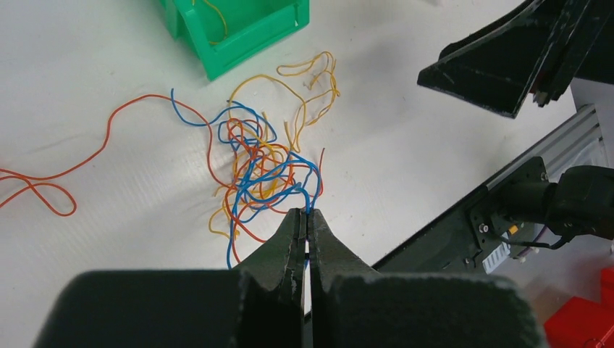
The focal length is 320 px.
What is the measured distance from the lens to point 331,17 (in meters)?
0.366

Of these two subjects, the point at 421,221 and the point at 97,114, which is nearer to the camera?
the point at 97,114

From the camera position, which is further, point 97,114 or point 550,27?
point 97,114

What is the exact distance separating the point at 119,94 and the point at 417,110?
34.7 centimetres

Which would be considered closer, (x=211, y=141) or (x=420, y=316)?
(x=420, y=316)

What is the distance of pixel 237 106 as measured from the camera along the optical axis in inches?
12.79

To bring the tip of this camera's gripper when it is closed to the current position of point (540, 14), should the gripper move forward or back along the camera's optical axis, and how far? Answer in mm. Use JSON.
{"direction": "forward", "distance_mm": 45}

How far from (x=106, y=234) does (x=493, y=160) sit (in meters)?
0.518

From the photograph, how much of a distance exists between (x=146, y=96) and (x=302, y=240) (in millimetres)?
258

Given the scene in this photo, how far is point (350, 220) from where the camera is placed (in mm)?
382

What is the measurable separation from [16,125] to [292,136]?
239 mm

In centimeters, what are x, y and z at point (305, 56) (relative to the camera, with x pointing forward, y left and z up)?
(35.4, 0.3, 13.4)

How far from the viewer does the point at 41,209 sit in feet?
0.850

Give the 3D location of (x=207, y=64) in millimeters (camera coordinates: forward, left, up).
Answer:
(268, 86, 95)

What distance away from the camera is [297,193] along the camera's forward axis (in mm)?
354

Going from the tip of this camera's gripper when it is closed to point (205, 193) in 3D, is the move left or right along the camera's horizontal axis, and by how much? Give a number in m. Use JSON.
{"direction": "left", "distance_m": 0.101}

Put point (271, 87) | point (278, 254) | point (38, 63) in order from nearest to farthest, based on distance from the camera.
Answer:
point (278, 254) < point (38, 63) < point (271, 87)

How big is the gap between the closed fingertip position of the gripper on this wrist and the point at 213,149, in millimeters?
196

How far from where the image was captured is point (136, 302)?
31 mm

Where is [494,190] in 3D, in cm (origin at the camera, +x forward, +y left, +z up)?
(48.3, -29.2, -2.3)

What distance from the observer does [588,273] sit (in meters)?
0.607

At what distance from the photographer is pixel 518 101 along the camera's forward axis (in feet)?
0.735

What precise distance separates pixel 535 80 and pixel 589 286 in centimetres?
62.0

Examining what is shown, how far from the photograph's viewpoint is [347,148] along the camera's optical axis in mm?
378

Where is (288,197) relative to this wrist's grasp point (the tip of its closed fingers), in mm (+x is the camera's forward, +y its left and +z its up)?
(201, 20, -6)

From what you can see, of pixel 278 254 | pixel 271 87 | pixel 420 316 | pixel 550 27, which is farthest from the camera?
pixel 271 87

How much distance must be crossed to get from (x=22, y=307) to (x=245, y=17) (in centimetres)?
32.7
